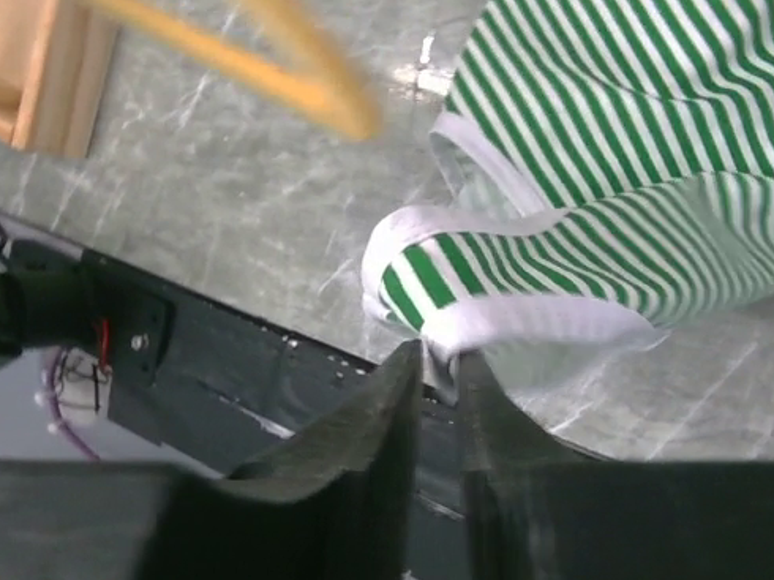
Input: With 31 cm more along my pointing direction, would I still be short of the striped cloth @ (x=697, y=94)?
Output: no
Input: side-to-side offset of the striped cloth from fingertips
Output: right 11.4 cm
